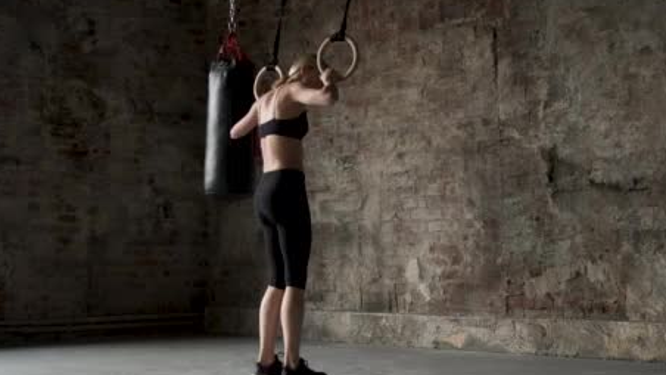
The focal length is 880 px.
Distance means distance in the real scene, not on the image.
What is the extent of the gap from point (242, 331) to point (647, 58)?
12.7 feet

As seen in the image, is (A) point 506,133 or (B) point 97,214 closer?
(A) point 506,133

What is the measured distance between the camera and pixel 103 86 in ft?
23.9

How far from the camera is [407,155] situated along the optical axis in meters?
6.37

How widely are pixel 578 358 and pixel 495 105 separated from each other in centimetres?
174

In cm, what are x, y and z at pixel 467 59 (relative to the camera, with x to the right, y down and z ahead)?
(94, -89, 608)

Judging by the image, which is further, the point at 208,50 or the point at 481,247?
the point at 208,50

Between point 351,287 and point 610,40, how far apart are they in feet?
8.58

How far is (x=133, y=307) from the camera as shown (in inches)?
288

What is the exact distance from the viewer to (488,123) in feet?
19.4

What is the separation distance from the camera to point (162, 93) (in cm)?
765

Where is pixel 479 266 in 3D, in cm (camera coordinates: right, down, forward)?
(99, 53, 592)

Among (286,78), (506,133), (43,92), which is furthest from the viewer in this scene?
(43,92)

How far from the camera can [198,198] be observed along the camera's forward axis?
7.79 metres

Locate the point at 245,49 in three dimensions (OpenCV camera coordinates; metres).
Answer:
(-0.76, -1.20, 7.65)

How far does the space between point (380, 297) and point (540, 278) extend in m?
1.31

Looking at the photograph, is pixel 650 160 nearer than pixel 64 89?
Yes

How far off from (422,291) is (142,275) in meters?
2.53

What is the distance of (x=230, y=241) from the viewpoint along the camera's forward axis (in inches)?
300

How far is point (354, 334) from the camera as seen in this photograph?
21.3 feet

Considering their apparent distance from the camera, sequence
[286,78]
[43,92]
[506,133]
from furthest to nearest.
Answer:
1. [43,92]
2. [506,133]
3. [286,78]

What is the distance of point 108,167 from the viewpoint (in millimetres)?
7259

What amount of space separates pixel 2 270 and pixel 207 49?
2.63m
